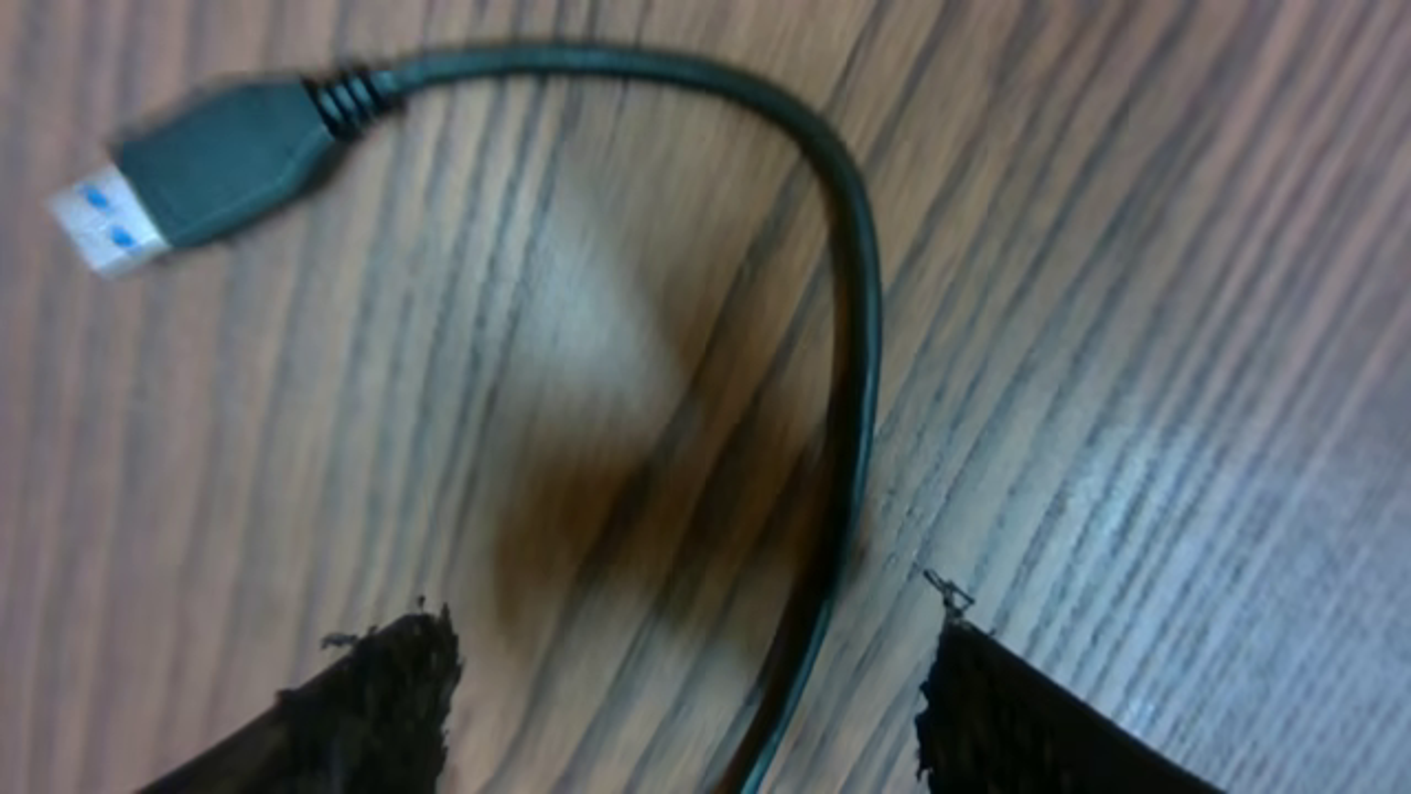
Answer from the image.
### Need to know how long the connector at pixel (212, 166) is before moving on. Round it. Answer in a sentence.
It's 5 cm long.

